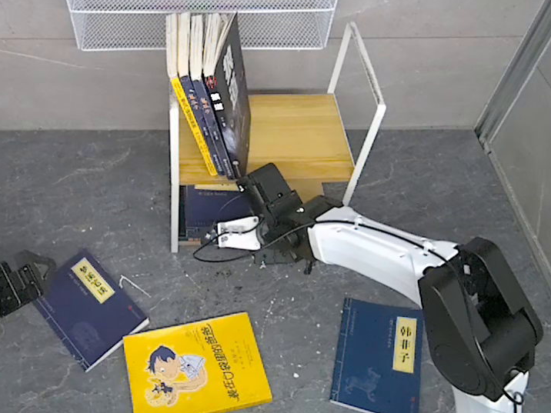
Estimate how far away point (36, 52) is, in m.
1.108
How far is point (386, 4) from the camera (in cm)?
104.2
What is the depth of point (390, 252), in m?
0.597
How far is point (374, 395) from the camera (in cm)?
86.3
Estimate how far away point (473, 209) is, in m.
1.111
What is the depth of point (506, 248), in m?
1.051
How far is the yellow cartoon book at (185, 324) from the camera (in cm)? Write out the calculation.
Endpoints: (123, 336), (247, 312)
Physical span ≈ 20.7 cm
Apparent span = √((247 - 123)² + (336 - 312)²) = 126 px
Focal length ≈ 560 px
Distance = focal length · physical span / apparent span = 560 · 20.7 / 126 = 92.0 cm
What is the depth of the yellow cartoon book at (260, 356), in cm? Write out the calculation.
Endpoints: (247, 312), (274, 400)
Physical span ≈ 14.2 cm
Apparent span = √((274 - 247)² + (400 - 312)²) = 92 px
Distance = focal length · physical span / apparent span = 560 · 14.2 / 92 = 86.4 cm
